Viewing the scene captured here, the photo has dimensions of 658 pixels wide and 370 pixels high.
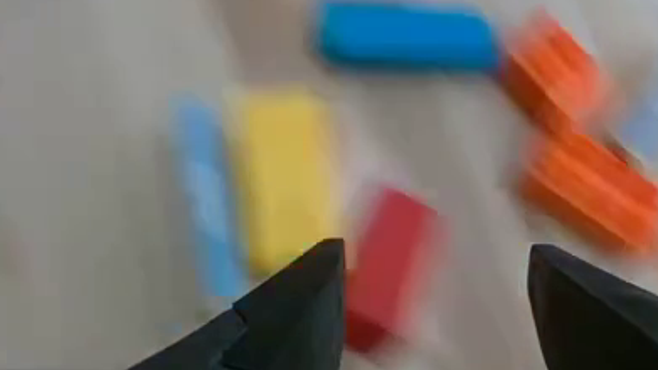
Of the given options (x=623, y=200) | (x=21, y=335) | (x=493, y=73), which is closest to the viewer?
(x=21, y=335)

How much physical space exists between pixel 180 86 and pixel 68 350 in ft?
0.330

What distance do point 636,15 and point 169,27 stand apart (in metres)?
0.228

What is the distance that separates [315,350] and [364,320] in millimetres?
101

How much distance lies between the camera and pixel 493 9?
253mm

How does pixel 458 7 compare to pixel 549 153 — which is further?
pixel 458 7

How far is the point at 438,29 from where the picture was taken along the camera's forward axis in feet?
0.744

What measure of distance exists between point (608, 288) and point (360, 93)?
0.162 m

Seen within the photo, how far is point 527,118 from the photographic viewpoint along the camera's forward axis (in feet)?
0.782

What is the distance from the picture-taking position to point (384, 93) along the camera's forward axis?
0.231 metres

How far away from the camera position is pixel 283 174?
0.184 metres

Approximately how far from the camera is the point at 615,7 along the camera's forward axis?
0.871 ft

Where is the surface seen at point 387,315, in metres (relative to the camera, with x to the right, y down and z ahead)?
(0.019, 0.042, 0.176)

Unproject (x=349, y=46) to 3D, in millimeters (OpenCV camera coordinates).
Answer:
(9, -56, 218)

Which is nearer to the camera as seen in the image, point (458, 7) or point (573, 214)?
point (573, 214)

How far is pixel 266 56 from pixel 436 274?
0.112m

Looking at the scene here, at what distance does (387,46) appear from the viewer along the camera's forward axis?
0.221 m

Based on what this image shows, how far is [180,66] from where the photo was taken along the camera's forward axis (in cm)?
22.1

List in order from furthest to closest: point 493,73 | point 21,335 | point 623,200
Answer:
point 493,73
point 623,200
point 21,335

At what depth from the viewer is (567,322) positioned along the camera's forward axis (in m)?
0.084

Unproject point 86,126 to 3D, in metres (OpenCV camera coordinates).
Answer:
(-0.087, -0.021, 0.209)

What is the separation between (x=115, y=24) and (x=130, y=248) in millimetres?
89

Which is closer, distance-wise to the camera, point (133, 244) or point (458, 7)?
point (133, 244)
